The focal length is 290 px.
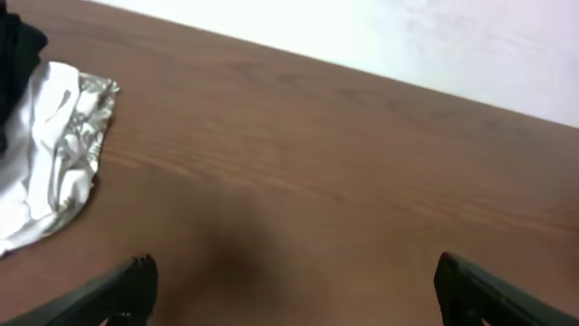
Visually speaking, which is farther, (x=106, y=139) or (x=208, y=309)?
(x=106, y=139)

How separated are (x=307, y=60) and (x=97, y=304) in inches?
22.52

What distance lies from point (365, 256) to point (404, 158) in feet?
0.66

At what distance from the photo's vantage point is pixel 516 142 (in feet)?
1.96

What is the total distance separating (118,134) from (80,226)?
0.12m

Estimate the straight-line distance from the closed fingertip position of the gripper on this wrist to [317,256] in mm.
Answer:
226

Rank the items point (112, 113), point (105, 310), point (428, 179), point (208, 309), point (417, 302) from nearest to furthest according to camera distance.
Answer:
point (105, 310), point (208, 309), point (417, 302), point (112, 113), point (428, 179)

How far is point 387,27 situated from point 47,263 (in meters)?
0.60

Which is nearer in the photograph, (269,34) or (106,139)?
(106,139)

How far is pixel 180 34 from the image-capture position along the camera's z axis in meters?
0.52

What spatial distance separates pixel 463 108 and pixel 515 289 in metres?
0.67

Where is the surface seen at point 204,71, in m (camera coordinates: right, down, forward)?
(-0.139, -0.146, 0.467)

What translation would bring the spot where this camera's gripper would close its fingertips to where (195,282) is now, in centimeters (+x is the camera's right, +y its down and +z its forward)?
(-8.5, 7.2, 16.5)

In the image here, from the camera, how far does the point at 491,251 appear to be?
38.1 centimetres

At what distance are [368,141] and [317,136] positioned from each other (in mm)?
88

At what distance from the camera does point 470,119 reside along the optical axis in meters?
0.61

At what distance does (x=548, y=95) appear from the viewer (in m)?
0.67

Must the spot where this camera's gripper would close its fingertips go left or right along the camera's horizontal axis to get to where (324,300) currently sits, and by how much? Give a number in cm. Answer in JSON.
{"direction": "right", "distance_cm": 3.2}

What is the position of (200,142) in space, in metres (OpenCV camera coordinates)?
(-0.115, -0.027, 0.369)

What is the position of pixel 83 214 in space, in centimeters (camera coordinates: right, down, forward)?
(-19.5, 4.7, 27.3)

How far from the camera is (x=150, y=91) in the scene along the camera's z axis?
1.324ft

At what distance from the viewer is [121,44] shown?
45.6cm

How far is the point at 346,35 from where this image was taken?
564 millimetres

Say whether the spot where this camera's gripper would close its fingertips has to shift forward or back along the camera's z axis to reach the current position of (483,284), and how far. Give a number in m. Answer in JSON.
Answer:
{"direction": "back", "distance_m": 0.023}

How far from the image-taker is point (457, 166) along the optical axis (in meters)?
0.48

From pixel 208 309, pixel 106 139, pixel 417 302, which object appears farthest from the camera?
pixel 106 139

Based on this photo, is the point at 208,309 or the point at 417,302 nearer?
the point at 208,309
